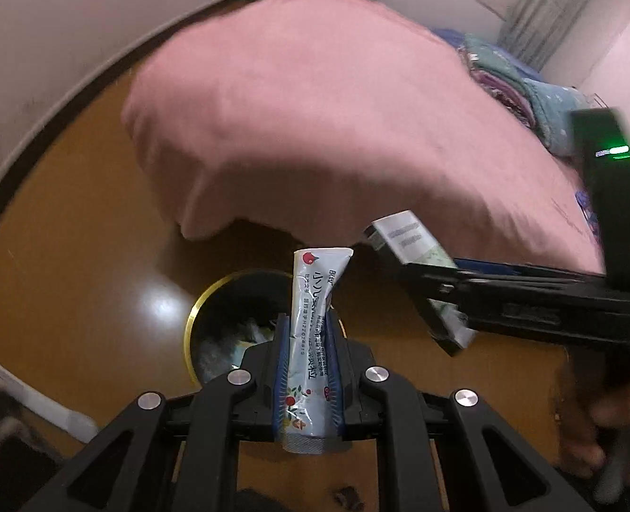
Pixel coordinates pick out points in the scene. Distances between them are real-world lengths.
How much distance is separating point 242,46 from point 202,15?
1423 millimetres

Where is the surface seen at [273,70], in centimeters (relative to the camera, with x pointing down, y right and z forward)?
(-30.7, -6.6, 40.9)

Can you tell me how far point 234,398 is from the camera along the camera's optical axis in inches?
2.75

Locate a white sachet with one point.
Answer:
(314,283)

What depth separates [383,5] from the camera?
1289mm

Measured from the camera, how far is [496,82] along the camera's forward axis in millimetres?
1194

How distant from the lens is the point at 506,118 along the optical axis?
1.096m

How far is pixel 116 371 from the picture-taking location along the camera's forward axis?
0.446 metres

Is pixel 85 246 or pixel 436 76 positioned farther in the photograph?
pixel 436 76

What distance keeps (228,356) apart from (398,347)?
1.483 feet

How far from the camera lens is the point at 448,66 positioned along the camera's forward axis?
3.670 ft

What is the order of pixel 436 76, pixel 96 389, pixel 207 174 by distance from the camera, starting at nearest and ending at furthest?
pixel 207 174 → pixel 96 389 → pixel 436 76

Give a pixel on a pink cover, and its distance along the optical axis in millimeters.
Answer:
(326, 108), 396 millimeters

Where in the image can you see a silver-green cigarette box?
(402, 231)

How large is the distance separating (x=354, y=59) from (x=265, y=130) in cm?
44.0

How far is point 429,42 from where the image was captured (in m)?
1.288

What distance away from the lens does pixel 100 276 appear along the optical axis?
51.4cm

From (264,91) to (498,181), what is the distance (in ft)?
1.817

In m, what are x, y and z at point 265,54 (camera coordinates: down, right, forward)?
(-0.365, -0.086, 0.430)

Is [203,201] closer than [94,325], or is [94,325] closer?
[203,201]
